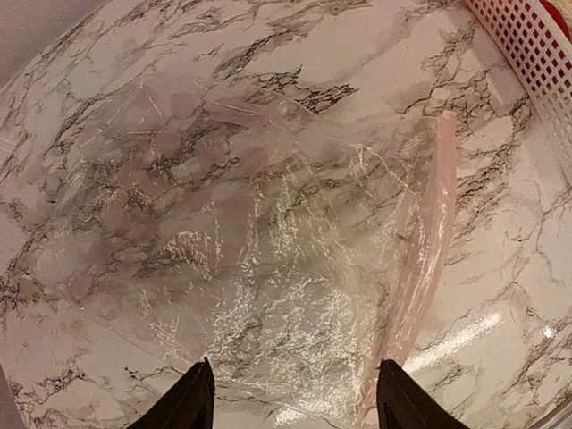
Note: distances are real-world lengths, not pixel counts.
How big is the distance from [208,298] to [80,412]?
22.4cm

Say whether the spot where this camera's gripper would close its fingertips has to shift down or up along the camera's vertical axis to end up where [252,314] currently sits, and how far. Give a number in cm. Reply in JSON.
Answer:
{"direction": "down", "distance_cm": 2.2}

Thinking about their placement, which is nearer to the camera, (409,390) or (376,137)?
(409,390)

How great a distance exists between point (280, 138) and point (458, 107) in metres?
0.172

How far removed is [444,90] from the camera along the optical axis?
24.5 centimetres

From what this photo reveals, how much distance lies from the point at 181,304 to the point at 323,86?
22.9 cm

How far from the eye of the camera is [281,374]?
0.224m

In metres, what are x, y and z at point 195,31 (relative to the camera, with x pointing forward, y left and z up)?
(0.279, 0.107, 0.209)

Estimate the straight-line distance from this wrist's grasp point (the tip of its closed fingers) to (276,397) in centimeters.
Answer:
15.9

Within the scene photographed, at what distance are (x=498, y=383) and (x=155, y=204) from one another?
1.169 ft

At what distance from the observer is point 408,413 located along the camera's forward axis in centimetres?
6.3

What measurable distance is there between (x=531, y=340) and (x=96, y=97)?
0.522 meters

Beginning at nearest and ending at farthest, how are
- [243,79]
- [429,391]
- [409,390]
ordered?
[409,390]
[429,391]
[243,79]

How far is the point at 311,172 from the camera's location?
0.802 ft

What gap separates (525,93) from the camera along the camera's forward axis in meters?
0.238

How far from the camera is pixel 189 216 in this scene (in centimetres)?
24.9

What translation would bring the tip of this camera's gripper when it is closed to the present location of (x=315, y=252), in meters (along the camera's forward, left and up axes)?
(0.142, -0.017, 0.028)

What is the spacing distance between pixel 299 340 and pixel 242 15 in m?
0.329

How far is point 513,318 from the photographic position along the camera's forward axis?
21.1 centimetres

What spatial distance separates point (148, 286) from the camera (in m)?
0.243

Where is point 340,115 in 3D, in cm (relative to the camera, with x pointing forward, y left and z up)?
(24.9, -4.3, 9.1)

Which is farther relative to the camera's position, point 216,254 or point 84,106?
point 84,106

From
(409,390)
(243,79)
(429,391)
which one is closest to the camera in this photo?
(409,390)

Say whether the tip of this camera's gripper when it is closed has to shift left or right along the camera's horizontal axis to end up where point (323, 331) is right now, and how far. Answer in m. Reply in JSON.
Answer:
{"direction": "right", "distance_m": 0.024}

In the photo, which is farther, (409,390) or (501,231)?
(501,231)

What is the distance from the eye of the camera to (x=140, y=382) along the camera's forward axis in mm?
232

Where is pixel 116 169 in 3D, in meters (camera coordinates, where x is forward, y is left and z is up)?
(0.263, 0.174, 0.051)
